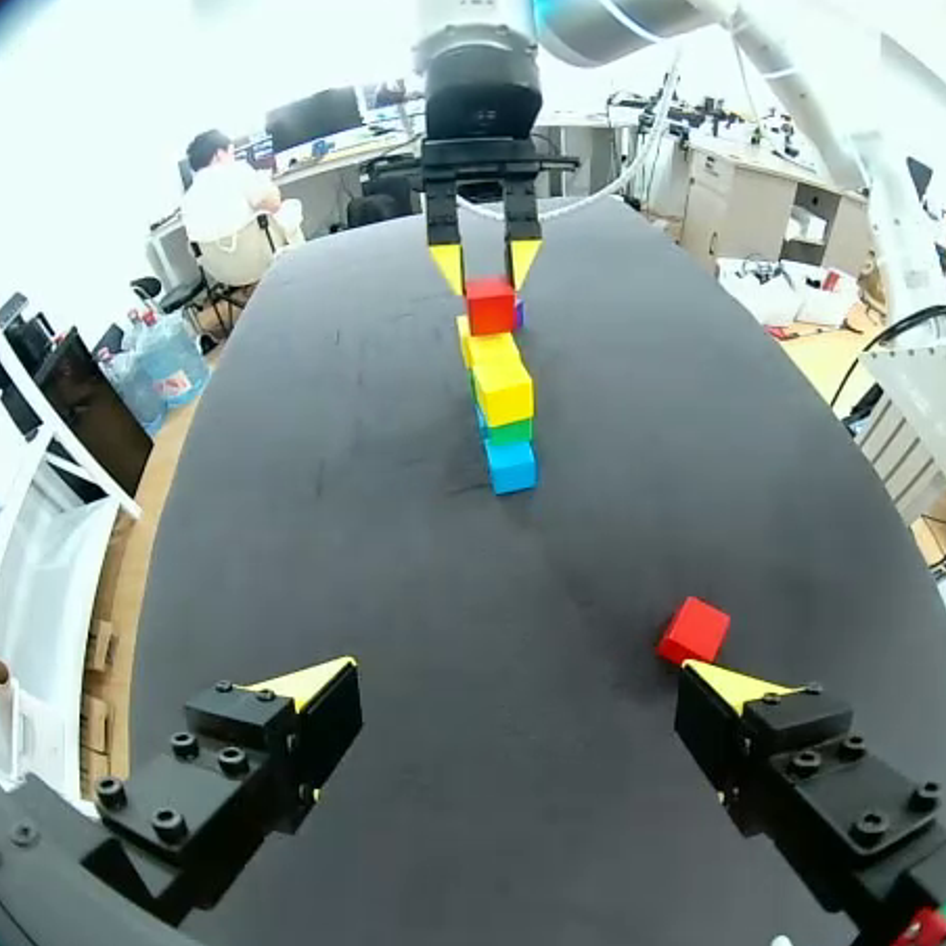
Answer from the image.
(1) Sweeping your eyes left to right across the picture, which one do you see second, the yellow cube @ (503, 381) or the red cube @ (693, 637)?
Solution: The red cube.
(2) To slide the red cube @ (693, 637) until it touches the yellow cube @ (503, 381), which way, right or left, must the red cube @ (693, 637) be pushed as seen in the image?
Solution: Left.
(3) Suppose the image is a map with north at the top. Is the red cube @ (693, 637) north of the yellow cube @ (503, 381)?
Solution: No.
